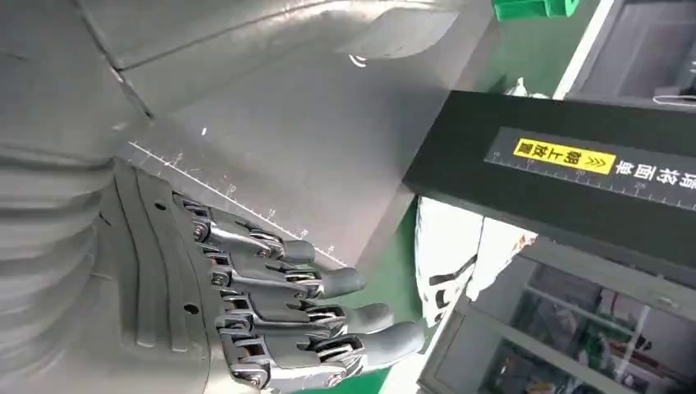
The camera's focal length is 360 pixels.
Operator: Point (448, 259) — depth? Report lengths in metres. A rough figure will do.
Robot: 0.58
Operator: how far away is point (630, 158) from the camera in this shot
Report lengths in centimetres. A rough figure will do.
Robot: 33
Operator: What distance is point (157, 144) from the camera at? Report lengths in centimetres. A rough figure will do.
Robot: 25
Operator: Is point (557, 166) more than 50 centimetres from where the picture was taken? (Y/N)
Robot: N.
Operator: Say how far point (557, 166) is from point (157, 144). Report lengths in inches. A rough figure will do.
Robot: 14
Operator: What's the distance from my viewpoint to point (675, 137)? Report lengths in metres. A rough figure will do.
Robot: 0.32
